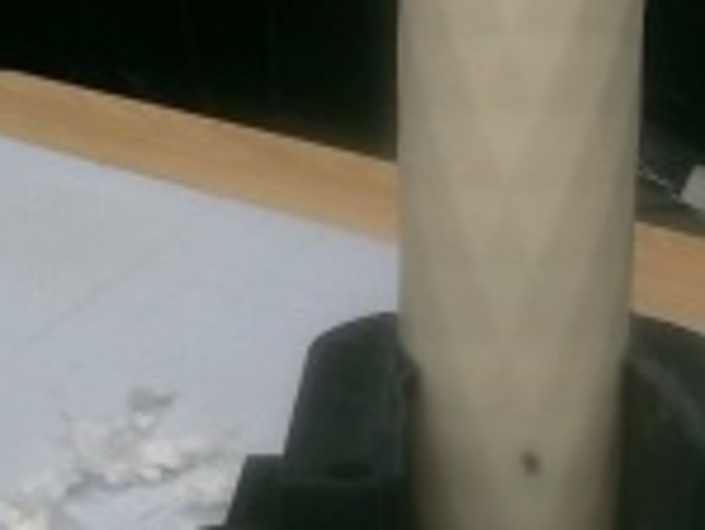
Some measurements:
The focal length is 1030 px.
**Question:** Need depth of pixel column 267, row 16 from the camera.
**Answer:** roughly 1.697 metres

**Question:** Could you figure out which of pixel column 253, row 262 and pixel column 319, row 106 is farther away?
**Answer:** pixel column 319, row 106

**Question:** I'd like to know the distance between pixel column 319, row 106 and pixel column 314, row 324.
**Answer:** roughly 1.422 metres

**Question:** What's the depth of pixel column 257, row 414 in this frame?
**Answer:** roughly 0.382 metres

